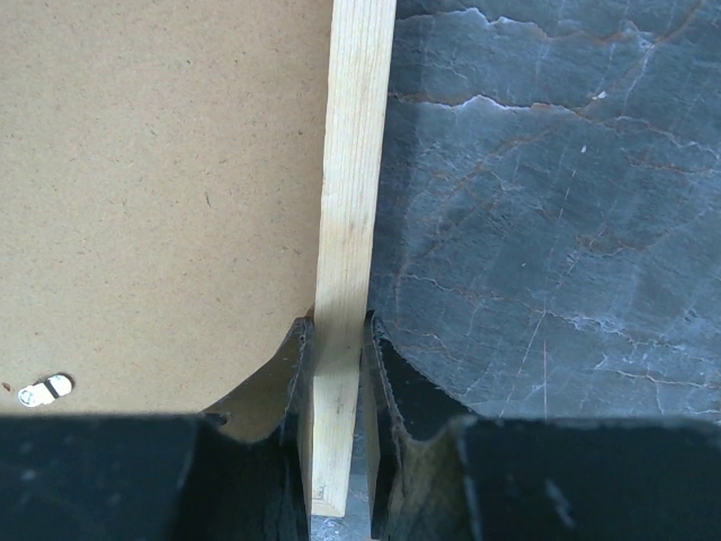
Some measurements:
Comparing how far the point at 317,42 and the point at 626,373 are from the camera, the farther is the point at 626,373.
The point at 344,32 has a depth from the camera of 11.5cm.
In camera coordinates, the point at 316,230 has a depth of 14.3cm.
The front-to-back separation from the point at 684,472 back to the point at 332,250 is 10.1cm.
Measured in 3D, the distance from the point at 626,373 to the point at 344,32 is 13.9cm.
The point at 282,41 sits 12.5cm from the camera.
